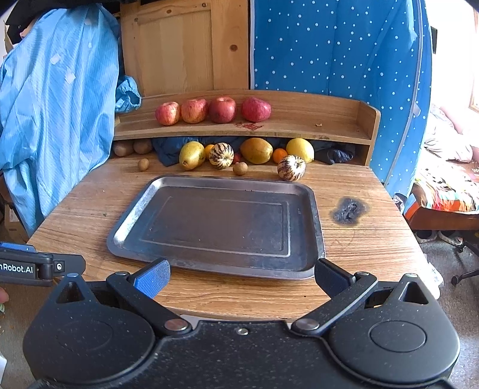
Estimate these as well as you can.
1. As a shutter curtain closes across the frame starting from the left, which is hidden last, the lemon or the yellow pear?
the lemon
2. Does nudging the yellow pear toward the right edge of the picture mean closing in on the lemon sideways?
yes
